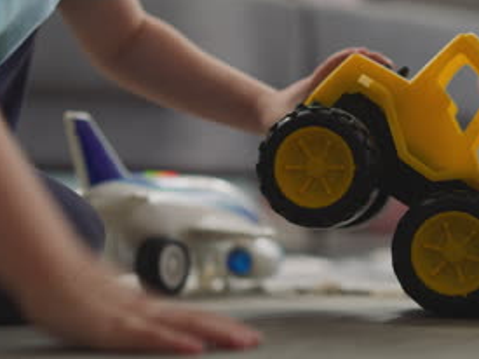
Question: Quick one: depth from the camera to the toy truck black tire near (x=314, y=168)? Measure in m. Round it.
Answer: I'd estimate 1.4 metres.

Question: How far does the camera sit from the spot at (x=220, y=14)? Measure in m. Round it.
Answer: I'd say 2.4 metres.

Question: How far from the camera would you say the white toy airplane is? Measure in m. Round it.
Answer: Roughly 1.7 metres.

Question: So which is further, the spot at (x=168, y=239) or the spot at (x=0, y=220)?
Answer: Looks like the spot at (x=168, y=239).

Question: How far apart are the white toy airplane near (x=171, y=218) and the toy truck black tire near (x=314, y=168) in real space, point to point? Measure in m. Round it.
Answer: Roughly 0.4 metres.

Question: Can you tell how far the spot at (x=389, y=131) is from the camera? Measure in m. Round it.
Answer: The spot at (x=389, y=131) sits about 1.4 metres away.

